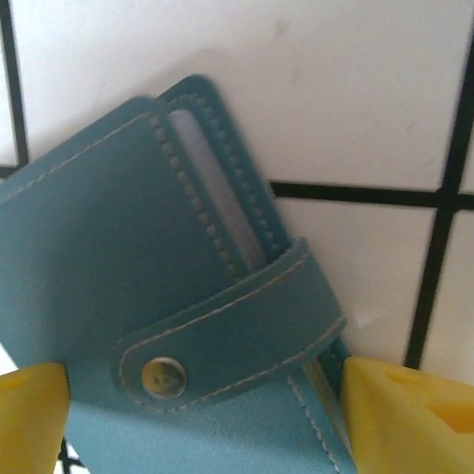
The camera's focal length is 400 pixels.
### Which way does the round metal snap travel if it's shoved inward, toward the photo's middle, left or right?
Right

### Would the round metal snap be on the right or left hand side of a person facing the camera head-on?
Right

